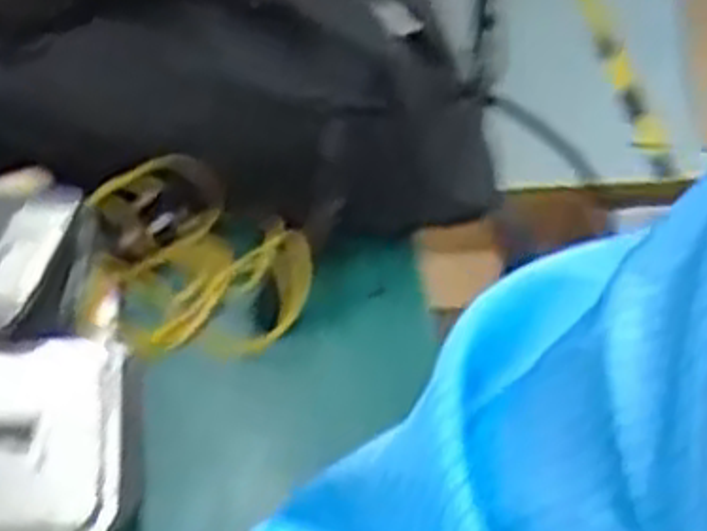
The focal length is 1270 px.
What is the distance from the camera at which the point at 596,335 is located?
30.5 cm

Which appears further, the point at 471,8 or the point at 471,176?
the point at 471,8

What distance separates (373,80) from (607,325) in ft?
0.87

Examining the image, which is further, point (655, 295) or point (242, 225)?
point (242, 225)

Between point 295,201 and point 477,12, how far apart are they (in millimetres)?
1385

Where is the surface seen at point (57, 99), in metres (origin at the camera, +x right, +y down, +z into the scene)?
(-0.139, -0.078, 0.592)

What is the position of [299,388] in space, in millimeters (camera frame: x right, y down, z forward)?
(-22, 51, 526)

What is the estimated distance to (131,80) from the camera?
576mm

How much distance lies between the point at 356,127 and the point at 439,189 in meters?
0.05

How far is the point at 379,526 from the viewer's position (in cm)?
33.6

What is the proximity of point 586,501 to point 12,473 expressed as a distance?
0.725 feet

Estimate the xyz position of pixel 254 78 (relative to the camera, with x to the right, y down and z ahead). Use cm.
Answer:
(-4.3, -8.0, 54.3)

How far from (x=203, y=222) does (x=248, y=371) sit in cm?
8.2

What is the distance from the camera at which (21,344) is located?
45.6 cm

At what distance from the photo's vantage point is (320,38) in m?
0.54

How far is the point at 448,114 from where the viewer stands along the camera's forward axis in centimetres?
57.2

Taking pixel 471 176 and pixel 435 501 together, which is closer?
pixel 435 501

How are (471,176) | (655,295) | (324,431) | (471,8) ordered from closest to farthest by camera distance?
(655,295) < (324,431) < (471,176) < (471,8)

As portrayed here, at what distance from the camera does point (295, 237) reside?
535 millimetres

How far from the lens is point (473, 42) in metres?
1.96

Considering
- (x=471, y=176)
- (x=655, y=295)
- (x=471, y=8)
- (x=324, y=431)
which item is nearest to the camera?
(x=655, y=295)

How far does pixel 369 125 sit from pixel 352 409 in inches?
4.82

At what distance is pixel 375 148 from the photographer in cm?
54.9
